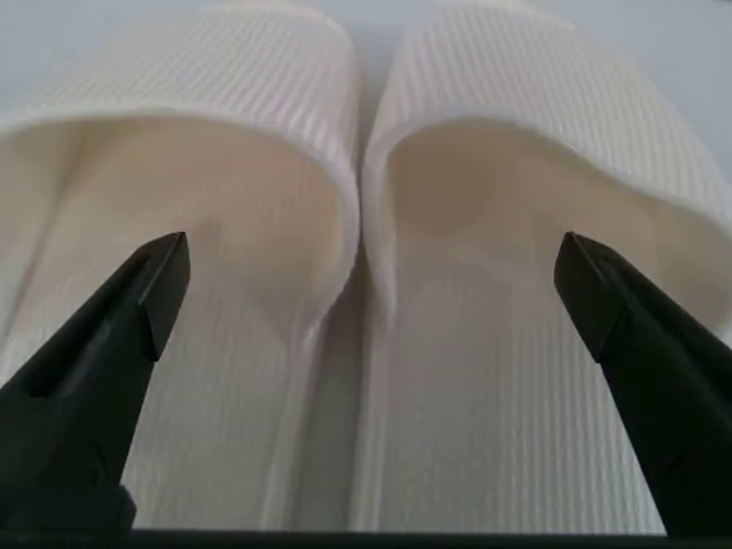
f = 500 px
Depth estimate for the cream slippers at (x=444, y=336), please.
18 centimeters
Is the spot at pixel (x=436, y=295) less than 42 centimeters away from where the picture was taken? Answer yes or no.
yes
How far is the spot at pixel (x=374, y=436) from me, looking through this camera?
17 centimeters
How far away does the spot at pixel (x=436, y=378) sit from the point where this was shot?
18 centimeters
